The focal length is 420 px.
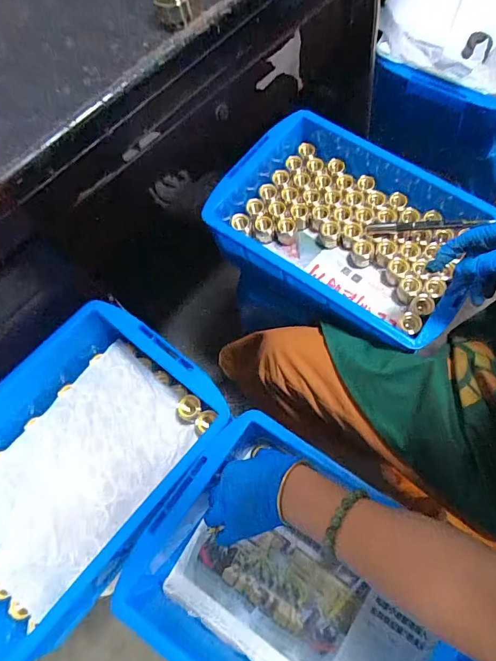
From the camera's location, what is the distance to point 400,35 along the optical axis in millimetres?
620

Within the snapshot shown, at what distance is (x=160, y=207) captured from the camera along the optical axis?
0.617 m

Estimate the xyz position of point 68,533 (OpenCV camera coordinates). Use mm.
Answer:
(-207, 242, 535)

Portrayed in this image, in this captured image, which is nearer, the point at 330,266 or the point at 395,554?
the point at 395,554

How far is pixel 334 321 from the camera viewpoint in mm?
541

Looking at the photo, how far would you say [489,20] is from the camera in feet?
2.201

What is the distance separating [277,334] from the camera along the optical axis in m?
0.577

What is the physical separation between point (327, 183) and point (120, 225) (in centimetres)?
30.1

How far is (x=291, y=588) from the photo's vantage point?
49.6cm

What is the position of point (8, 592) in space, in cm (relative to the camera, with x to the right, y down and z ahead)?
(-26.1, 29.4, 51.2)

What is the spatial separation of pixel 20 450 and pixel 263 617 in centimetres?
36.5

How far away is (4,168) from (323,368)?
36.2 cm

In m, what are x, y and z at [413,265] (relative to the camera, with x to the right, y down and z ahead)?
(0.234, -0.091, 0.551)

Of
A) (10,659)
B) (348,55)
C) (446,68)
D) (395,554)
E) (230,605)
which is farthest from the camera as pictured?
(348,55)

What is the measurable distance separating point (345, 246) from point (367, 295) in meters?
0.084

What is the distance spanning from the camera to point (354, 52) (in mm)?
722

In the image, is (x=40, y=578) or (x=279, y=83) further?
(x=279, y=83)

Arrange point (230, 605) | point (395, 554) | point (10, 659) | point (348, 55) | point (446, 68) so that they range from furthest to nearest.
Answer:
point (348, 55) > point (446, 68) > point (230, 605) > point (10, 659) > point (395, 554)

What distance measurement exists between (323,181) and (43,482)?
0.556 meters

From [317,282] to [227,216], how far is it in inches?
7.27

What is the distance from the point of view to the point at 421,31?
2.104 feet

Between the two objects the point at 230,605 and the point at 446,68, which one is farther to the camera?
the point at 446,68

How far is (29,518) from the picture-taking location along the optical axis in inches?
21.55
